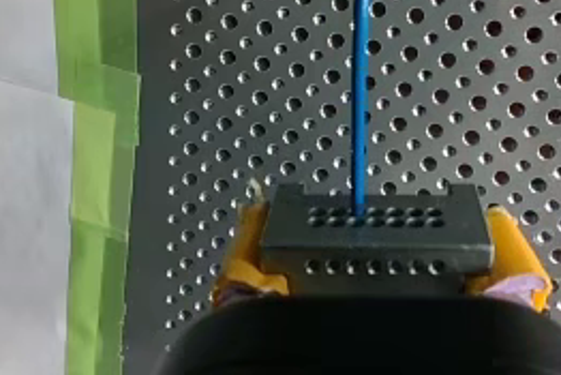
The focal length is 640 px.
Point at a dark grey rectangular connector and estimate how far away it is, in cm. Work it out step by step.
Location: (403, 251)
Edge pixels: (262, 239), (489, 239)
Size in the image = 489 - 262 = 227 px
Actual size ≈ 4.1 cm
Depth = focal length × actual size / size in the image = 640 × 4.1 / 227 = 11.6 cm
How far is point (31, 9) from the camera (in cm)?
37.0
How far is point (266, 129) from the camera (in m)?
0.369
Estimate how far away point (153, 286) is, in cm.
42.5
